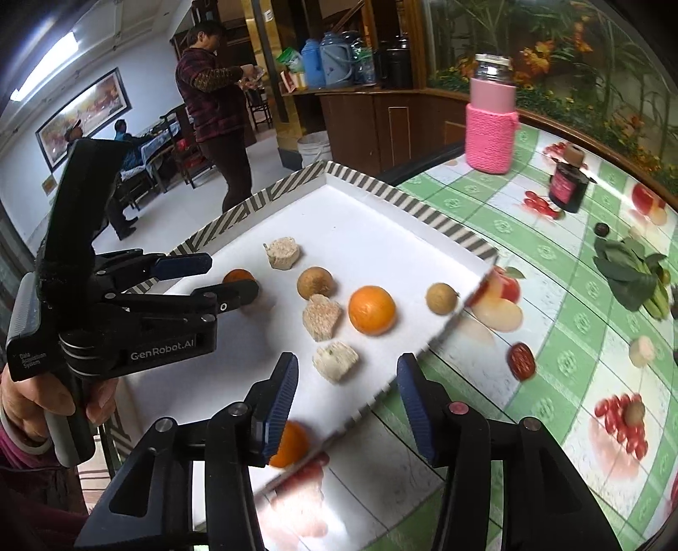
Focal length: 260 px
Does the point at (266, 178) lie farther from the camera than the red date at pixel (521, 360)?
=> yes
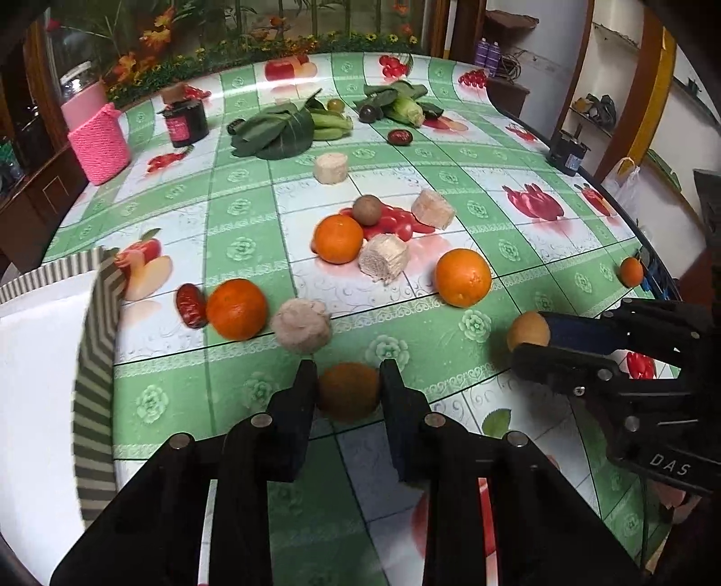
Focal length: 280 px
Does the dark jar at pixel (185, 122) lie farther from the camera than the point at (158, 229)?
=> yes
